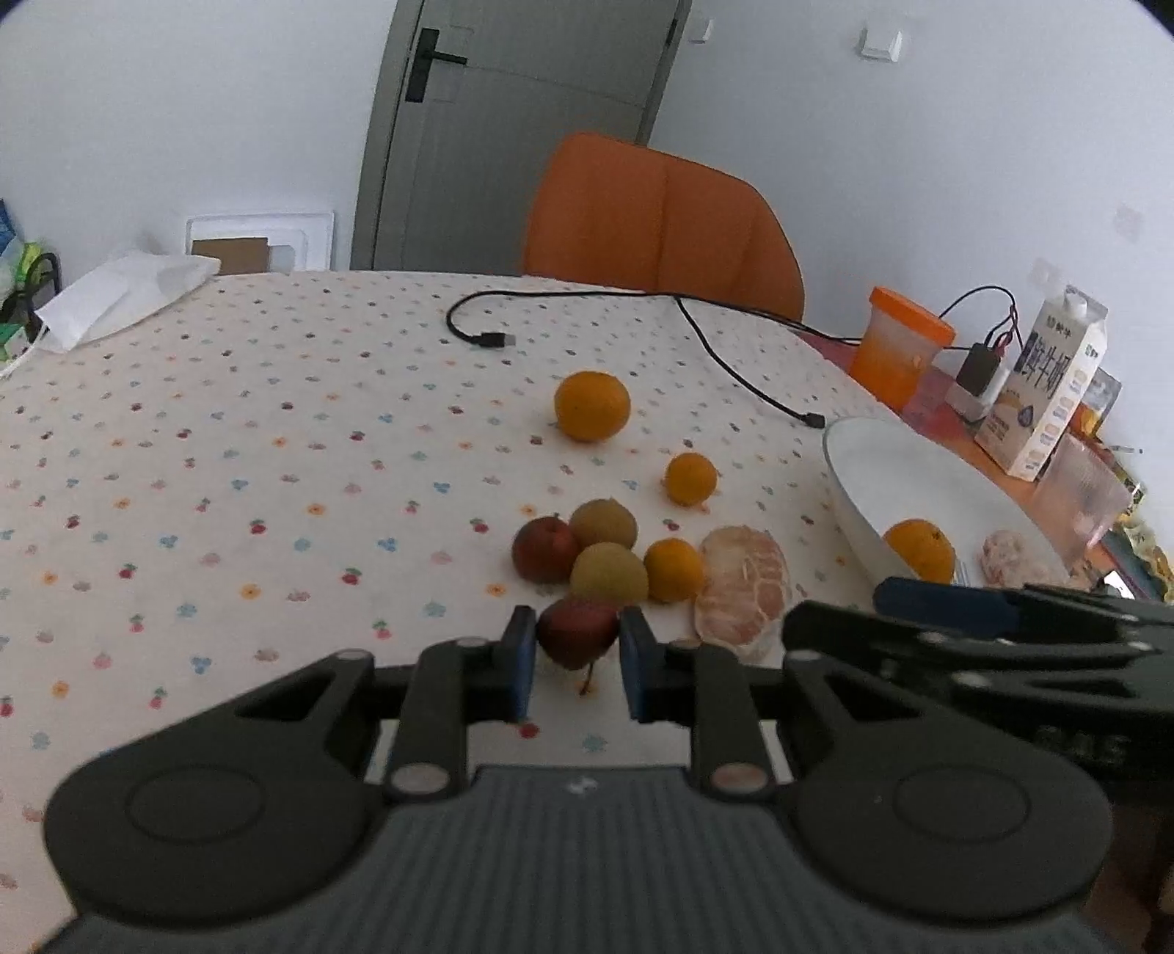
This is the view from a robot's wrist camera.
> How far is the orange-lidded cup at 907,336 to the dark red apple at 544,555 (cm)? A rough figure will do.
around 46 cm
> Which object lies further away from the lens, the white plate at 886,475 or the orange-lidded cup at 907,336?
the orange-lidded cup
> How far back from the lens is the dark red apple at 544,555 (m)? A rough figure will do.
around 0.19 m
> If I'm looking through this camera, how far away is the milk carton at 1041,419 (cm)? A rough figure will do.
around 43 cm
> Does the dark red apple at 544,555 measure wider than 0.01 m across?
yep
